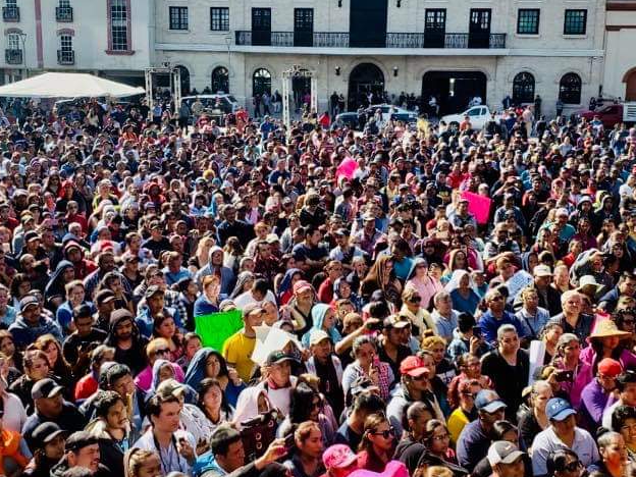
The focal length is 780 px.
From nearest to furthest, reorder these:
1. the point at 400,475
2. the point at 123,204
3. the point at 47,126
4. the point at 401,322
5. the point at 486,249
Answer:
the point at 400,475 < the point at 401,322 < the point at 486,249 < the point at 123,204 < the point at 47,126

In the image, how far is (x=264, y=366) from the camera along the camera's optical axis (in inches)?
223

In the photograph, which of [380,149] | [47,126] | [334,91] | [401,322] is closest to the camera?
[401,322]

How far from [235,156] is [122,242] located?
6.07m

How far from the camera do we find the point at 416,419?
502cm

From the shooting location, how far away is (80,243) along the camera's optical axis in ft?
32.6

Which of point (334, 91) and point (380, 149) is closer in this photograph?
point (380, 149)

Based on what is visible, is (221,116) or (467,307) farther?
(221,116)

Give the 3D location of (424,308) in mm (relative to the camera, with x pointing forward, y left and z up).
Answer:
(7866, -1067, -697)

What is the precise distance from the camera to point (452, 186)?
13.8 m

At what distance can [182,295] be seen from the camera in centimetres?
786

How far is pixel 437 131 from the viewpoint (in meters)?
24.8

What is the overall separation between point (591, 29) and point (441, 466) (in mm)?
35574

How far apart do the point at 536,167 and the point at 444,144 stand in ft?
11.8

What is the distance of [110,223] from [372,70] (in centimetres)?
3047

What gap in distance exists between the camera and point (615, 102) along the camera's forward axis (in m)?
34.8

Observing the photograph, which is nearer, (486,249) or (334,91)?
(486,249)

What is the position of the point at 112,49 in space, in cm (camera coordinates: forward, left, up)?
(4045, 1065, 981)

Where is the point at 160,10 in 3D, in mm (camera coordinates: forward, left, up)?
(39981, 8088, 11705)

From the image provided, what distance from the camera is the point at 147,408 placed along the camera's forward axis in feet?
16.5

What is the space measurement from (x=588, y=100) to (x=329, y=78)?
12511 mm

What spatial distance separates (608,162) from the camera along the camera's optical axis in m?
15.5

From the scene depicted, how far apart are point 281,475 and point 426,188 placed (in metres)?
9.17
